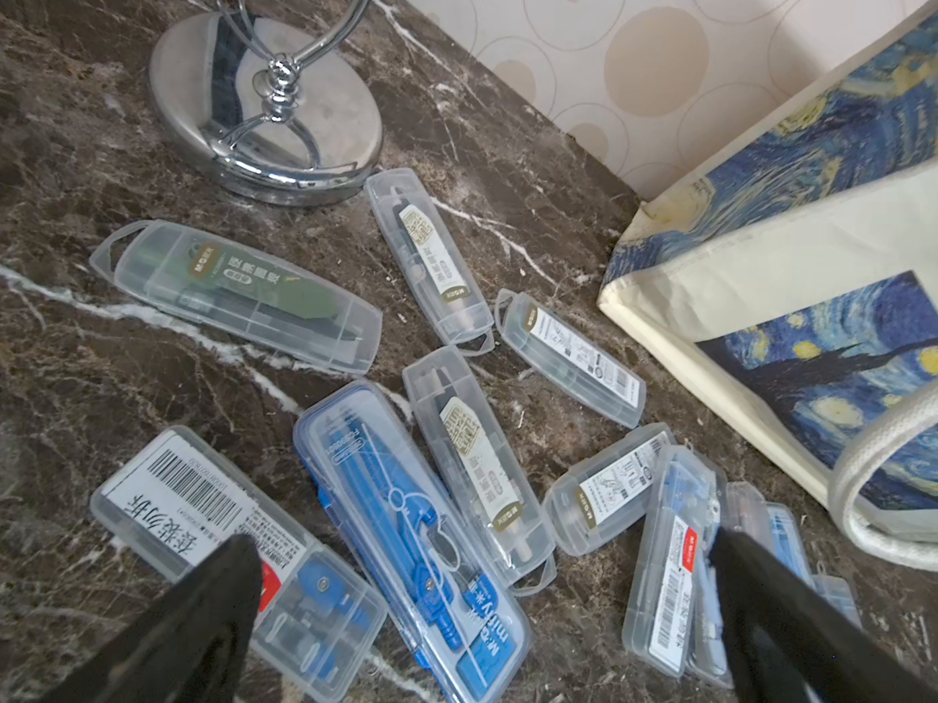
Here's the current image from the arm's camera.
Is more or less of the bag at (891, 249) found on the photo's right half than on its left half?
More

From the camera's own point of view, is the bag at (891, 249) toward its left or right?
Right

